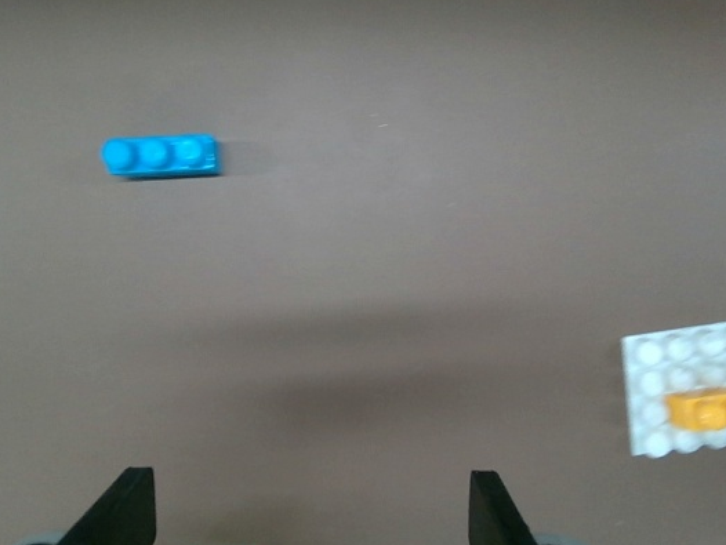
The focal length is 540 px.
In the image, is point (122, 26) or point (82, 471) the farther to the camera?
point (82, 471)

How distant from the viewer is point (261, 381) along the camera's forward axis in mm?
536

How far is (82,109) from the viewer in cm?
50.6

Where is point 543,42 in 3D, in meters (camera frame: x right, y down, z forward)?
(0.173, -0.222, 0.521)

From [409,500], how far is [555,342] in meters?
0.222

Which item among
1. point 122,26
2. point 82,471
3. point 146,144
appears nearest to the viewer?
point 146,144

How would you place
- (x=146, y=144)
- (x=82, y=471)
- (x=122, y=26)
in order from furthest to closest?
1. (x=82, y=471)
2. (x=122, y=26)
3. (x=146, y=144)

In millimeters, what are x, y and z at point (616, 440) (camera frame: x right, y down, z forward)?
(265, 177, 562)

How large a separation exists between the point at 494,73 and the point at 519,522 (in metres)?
0.482

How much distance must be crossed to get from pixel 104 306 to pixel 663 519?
2.048ft

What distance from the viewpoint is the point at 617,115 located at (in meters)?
0.531

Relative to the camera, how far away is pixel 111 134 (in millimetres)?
509

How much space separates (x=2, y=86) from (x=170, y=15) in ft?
0.576

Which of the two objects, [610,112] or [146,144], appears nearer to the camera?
[146,144]

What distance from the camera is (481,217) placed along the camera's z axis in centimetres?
53.3

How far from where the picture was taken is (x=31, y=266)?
517 mm

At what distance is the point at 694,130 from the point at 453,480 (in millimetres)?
428

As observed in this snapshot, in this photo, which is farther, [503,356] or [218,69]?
[503,356]

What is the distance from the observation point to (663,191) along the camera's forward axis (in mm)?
540

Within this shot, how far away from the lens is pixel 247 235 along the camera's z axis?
1.720 ft

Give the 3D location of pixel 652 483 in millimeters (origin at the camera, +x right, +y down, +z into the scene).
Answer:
(306, 224, 568)

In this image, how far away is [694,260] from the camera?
54.8 centimetres

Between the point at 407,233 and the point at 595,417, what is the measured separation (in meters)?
0.275
